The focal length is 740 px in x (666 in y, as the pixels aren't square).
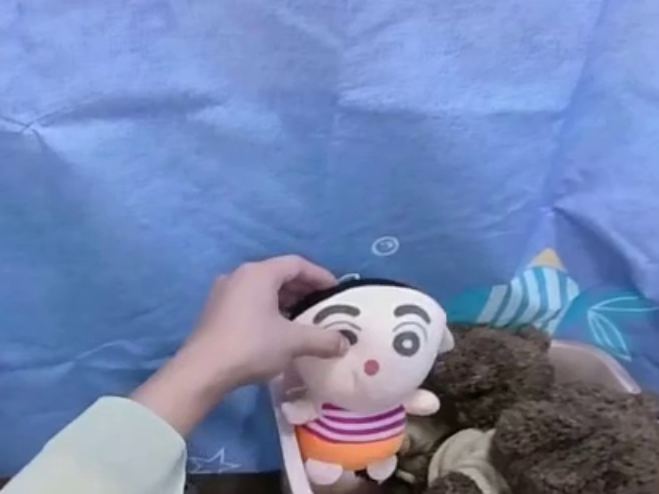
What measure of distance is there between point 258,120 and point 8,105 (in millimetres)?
173

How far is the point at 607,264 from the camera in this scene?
680 millimetres

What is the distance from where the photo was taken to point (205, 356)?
1.438 feet

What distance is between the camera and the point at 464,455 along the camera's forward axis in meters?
0.61

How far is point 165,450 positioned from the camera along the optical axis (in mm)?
382

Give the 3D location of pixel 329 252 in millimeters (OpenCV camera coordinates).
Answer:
(-1, 6, 633)

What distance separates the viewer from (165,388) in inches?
16.42

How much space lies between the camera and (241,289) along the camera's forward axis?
0.49 m

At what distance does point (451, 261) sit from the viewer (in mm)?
644

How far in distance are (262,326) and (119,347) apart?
0.20m

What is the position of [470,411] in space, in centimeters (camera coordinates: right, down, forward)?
(11.7, 15.4, 63.5)

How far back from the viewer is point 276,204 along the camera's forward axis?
0.59m

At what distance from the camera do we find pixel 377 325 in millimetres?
533

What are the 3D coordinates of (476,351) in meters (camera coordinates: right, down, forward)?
(0.119, 0.098, 0.637)
